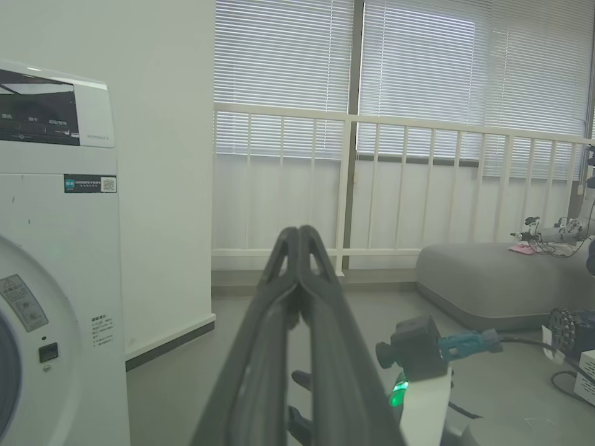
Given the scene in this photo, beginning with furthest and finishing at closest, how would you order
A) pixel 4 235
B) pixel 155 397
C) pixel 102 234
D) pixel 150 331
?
pixel 150 331
pixel 155 397
pixel 102 234
pixel 4 235

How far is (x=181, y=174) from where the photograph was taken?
1.212 metres

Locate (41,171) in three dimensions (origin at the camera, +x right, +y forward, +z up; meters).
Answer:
(-0.322, 0.384, 0.064)

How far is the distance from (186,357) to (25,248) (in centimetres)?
94.4

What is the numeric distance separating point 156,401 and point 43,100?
0.922 m

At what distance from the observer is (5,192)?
1.181ft

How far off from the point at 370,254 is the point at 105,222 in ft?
5.797

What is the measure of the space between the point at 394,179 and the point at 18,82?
6.111ft

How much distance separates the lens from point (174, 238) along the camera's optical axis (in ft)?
4.063

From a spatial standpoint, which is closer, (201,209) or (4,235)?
(4,235)

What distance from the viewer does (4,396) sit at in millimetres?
401

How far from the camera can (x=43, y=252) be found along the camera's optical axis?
0.401 meters

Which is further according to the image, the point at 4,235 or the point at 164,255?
the point at 164,255

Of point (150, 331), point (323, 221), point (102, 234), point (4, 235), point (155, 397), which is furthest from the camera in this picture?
point (323, 221)

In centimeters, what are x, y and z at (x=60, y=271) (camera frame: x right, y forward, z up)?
(-32.1, 41.9, -6.6)

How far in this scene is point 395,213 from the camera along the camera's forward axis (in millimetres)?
1995

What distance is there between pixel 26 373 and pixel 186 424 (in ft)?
1.862

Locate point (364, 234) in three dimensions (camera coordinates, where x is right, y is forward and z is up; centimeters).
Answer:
(44.6, 201.5, -7.7)

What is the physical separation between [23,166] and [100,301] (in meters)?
0.211

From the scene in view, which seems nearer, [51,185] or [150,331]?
[51,185]

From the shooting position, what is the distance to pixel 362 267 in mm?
2059

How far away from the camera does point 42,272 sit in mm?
412

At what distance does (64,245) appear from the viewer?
41.7cm
